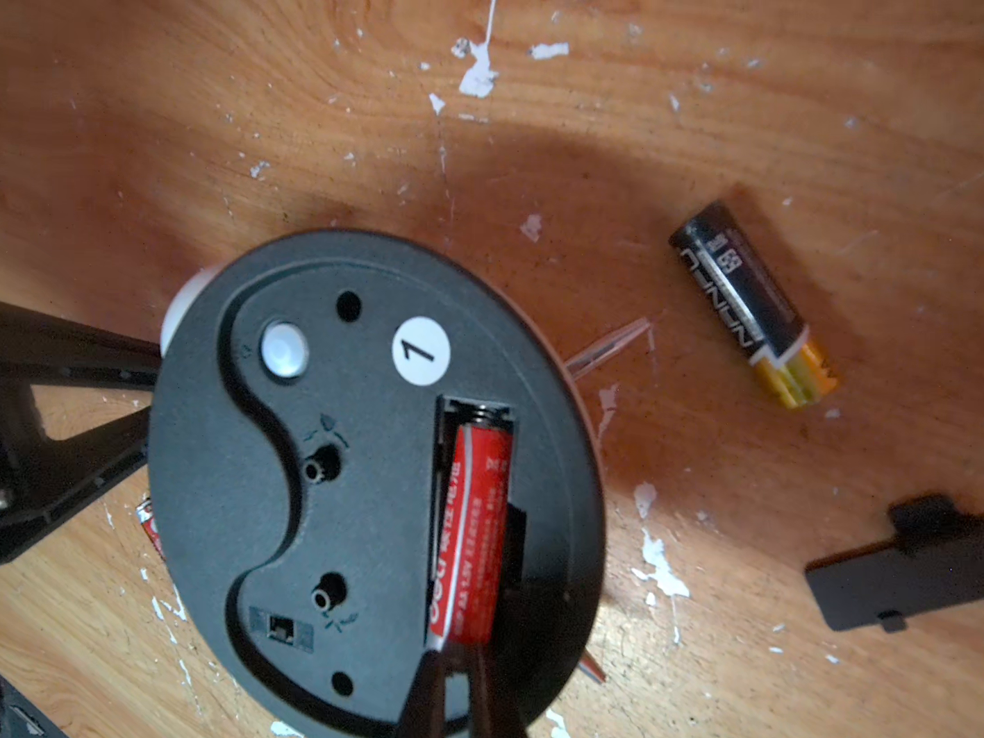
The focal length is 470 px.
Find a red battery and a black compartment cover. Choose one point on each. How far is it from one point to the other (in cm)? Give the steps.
Red battery: pixel (476, 525), depth ≈ 9.2 cm
Black compartment cover: pixel (962, 560), depth ≈ 10.9 cm
Offset across the image ≈ 11.5 cm
Depth offset = 10.9 - 9.2 = 1.7 cm
Distance = √(offset across the image² + depth offset²) = √(11.5² + 1.7²) = 11.6 cm
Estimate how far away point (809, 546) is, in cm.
12.2
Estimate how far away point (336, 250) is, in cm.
9.1
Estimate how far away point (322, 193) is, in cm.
15.9
